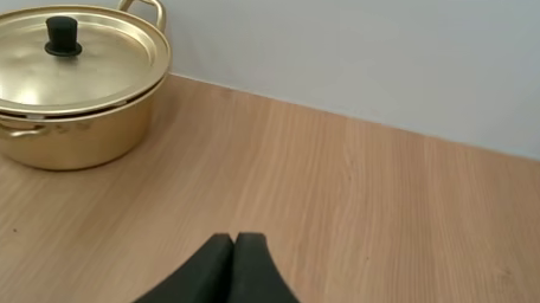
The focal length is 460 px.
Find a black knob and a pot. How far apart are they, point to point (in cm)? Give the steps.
Black knob: pixel (62, 27), depth ≈ 35.0 cm
Pot: pixel (62, 82), depth ≈ 33.8 cm
Offset across the image ≈ 4.4 cm
Depth offset = 35.0 − 33.8 = 1.2 cm
Total distance = √(offset across the image² + depth offset²) = √(4.4² + 1.2²) = 4.6 cm
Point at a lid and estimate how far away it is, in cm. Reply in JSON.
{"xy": [45, 60], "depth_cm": 35.4}
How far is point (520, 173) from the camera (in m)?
0.467
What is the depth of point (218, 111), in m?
0.465
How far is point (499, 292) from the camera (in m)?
0.346
